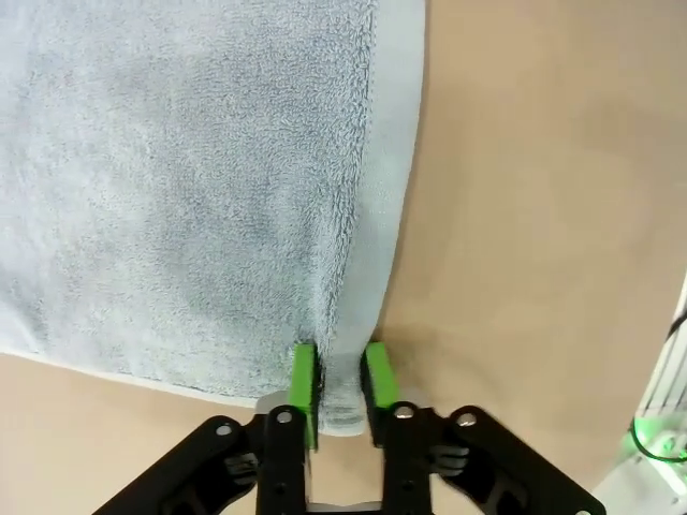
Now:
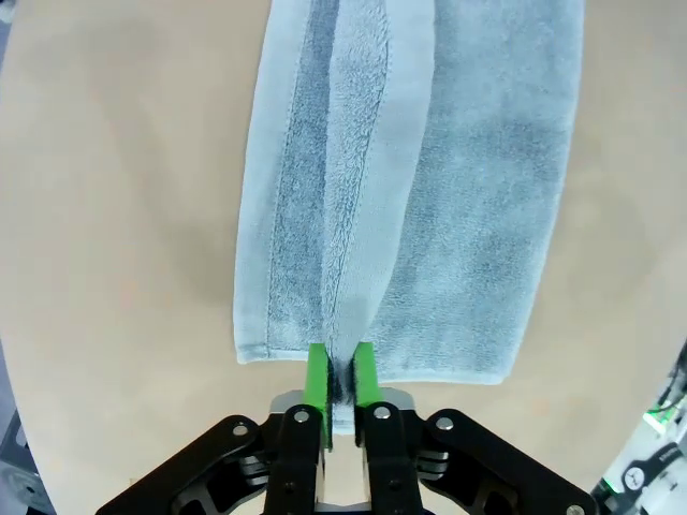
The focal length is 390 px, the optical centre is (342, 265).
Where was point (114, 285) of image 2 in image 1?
out of view
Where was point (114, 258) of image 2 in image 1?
out of view
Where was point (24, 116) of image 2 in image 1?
out of view
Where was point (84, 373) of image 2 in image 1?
out of view
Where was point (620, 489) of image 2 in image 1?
out of view
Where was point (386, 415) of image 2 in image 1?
on the gripper
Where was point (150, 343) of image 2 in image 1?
out of view
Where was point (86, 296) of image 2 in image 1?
out of view
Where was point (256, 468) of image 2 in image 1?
on the gripper
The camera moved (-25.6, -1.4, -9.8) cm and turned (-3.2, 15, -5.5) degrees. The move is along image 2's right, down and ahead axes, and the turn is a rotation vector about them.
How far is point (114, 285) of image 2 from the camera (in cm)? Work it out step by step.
Same point in image 1: out of view, so can't triangulate
Depth ≈ 18.4 cm
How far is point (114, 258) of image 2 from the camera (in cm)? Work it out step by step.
Same point in image 1: out of view, so can't triangulate
Depth ≈ 17.9 cm
